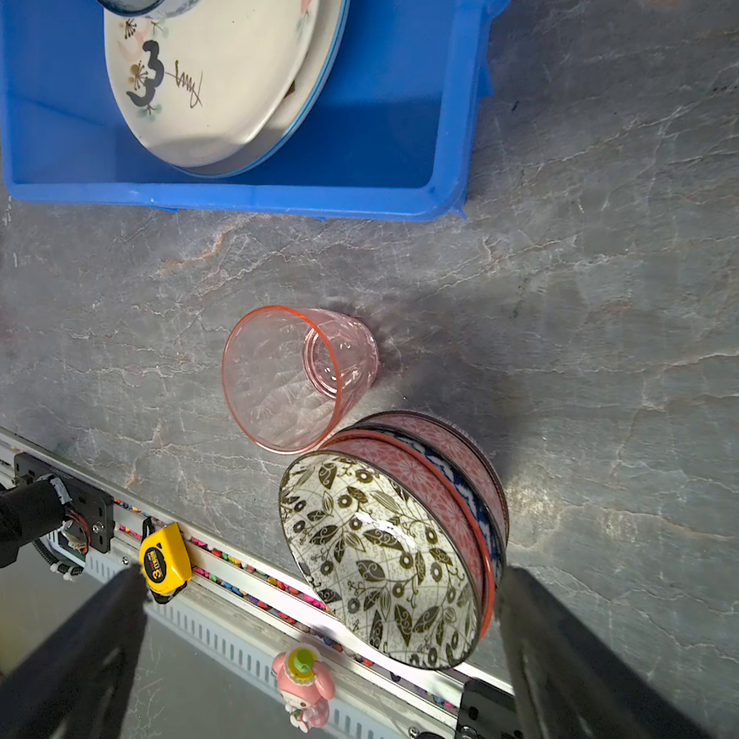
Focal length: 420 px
Operator: Which way should the camera turn, right or left, for the cream plate seen at 205,68 to still be visible after whatever is at the centre of the current view has left the frame?
Robot: left
Operator: In a horizontally flipped print of this photo, which half, left or right, should you tell a friend to check for the cream plate seen at 205,68?
Robot: right
